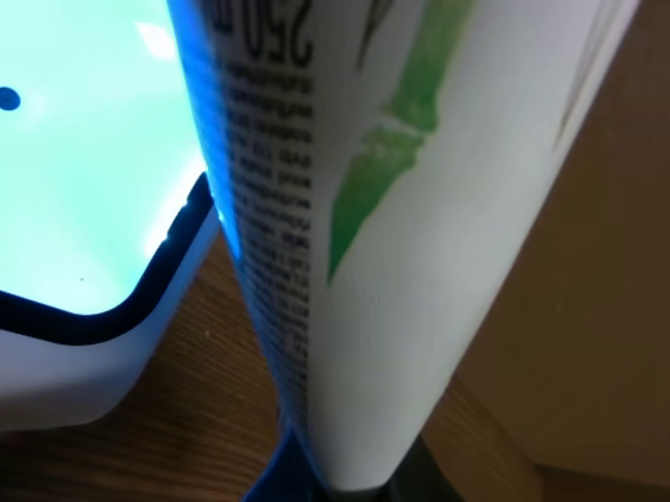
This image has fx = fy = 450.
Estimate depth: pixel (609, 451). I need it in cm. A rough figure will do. 48 cm.
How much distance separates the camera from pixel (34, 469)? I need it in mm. 141 mm.
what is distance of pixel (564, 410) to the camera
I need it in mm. 421 mm.
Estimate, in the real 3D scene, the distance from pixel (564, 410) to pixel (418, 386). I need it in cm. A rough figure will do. 44 cm.
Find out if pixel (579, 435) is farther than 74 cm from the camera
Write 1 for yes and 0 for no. 0
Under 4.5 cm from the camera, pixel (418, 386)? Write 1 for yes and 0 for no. 0
